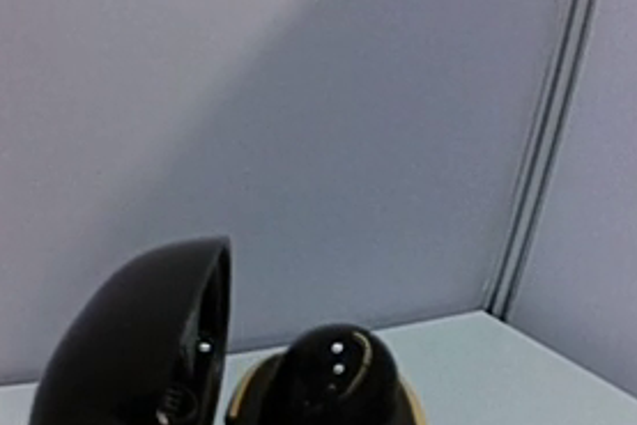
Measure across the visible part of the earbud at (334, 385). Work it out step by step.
Real span ≈ 1.3 cm
Opposite edges: (270, 385), (396, 385)
Span in pixels = 396 − 270 = 126 px
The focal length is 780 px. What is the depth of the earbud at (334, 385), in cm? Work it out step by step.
Depth = focal length × real span / span in pixels = 780 × 1.3 / 126 = 8.0 cm
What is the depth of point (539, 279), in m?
1.029
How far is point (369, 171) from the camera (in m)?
0.819
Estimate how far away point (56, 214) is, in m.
0.605
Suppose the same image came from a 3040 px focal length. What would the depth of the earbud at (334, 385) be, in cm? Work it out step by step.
Depth = focal length × real span / span in pixels = 3040 × 1.3 / 126 = 31.4 cm
